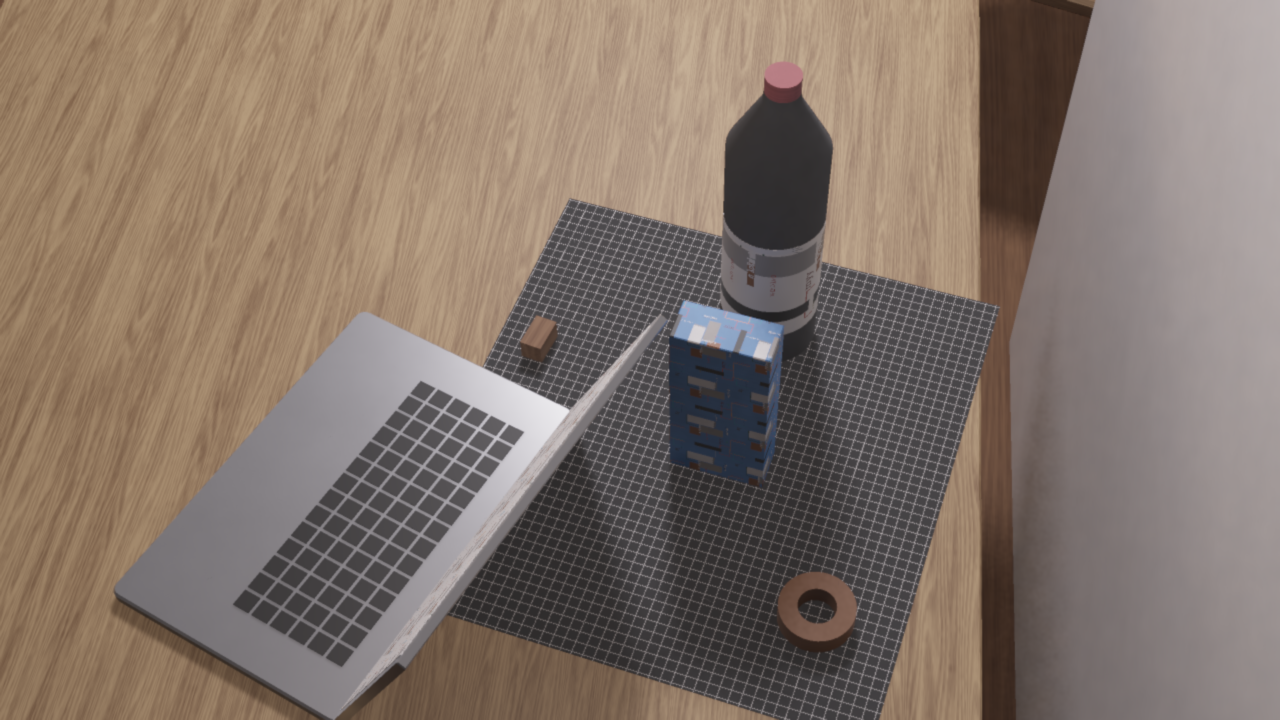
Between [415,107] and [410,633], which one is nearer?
[410,633]

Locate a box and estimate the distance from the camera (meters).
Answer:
[724, 392], 1.352 meters

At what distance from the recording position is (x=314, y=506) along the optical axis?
56.09 inches

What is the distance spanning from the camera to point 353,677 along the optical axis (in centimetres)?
132.6

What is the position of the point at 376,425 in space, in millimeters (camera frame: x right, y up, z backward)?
(-231, -58, -1475)

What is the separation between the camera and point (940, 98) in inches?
68.06

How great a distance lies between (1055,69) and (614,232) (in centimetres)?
158.0

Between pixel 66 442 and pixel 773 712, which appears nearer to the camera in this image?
pixel 773 712

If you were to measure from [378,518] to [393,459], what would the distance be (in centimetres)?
6.0

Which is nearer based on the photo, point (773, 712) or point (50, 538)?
point (773, 712)

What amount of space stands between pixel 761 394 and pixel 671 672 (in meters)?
0.23

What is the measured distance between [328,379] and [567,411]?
0.718 ft

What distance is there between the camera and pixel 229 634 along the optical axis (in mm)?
1352

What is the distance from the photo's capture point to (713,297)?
1.57m

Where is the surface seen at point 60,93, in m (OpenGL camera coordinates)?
(-0.606, 0.279, -1.758)

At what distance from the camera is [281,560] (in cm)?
139.2

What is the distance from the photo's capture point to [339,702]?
1313 mm

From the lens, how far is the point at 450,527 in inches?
55.49

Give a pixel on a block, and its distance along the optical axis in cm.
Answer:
(539, 338), 152.0 cm
